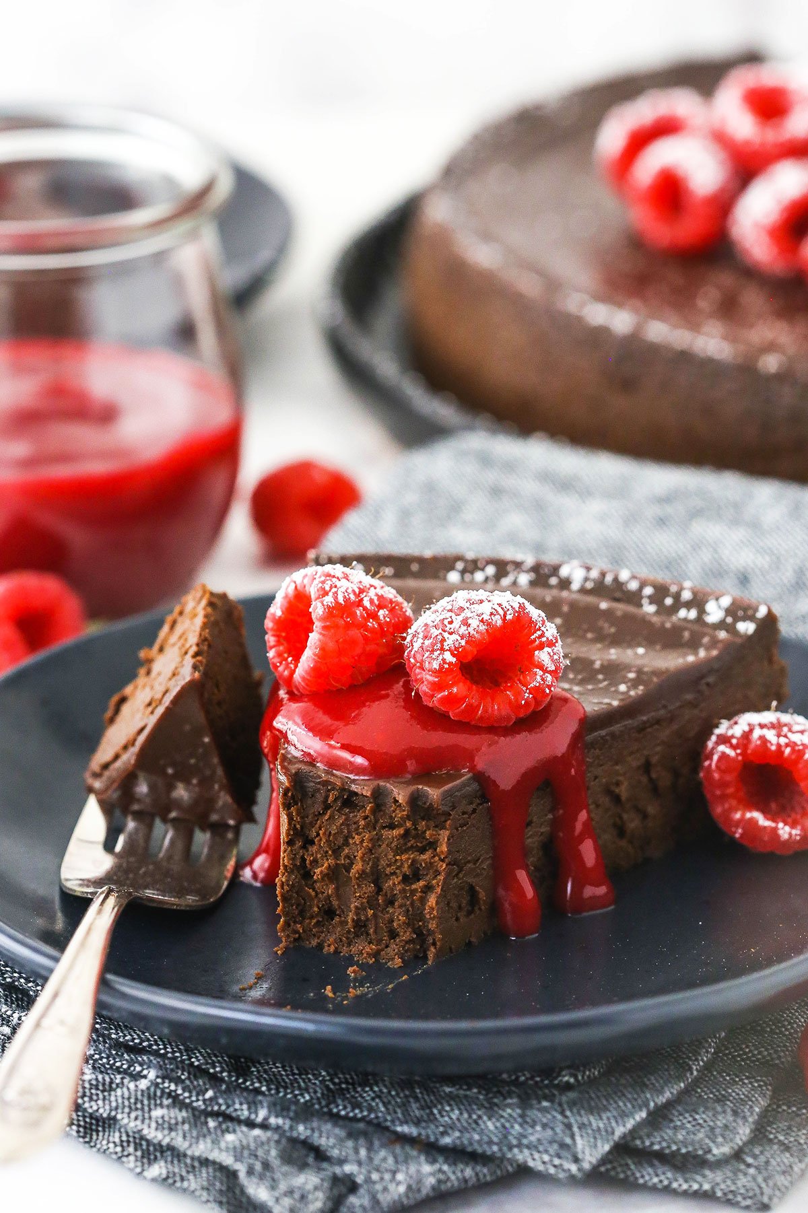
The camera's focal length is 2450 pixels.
Could you tell me whether the fresh raspberry located at <484, 656> would fit into a gap 4.6 cm wide? Yep.
Say the depth of the fresh raspberry located at <484, 656>. Roughly 32.7 cm.
